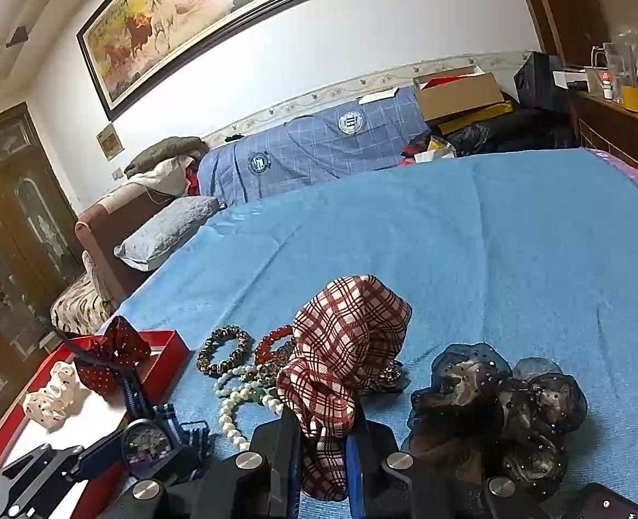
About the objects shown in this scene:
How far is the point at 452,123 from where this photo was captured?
1149 mm

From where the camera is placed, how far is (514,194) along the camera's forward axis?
391mm

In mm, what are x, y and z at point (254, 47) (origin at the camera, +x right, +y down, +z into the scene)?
(-374, -1295, 1704)

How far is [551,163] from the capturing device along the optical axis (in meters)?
0.443

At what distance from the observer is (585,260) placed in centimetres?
24.3

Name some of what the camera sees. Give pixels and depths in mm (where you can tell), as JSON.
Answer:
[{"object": "black sheer scrunchie", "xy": [493, 412], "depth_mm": 121}, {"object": "red plaid scrunchie", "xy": [343, 357], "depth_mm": 95}, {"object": "brown bead bracelet", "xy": [223, 349]}]

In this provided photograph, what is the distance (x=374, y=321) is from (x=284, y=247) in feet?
1.277

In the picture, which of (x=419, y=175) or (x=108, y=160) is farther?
(x=108, y=160)

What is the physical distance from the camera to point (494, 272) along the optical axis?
0.279m

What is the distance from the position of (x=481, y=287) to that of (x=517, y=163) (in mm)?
342

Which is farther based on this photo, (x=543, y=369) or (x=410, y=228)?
(x=410, y=228)

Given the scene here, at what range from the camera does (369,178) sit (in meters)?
0.620

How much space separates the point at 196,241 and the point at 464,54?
5.281 feet

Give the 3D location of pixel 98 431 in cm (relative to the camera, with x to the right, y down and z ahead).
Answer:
(-22.5, 16.4, 25.0)

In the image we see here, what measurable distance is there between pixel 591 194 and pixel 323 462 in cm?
45.9

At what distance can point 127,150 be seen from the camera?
2.426 m

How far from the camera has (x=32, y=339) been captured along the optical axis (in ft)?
7.877

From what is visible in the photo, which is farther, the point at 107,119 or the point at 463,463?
the point at 107,119
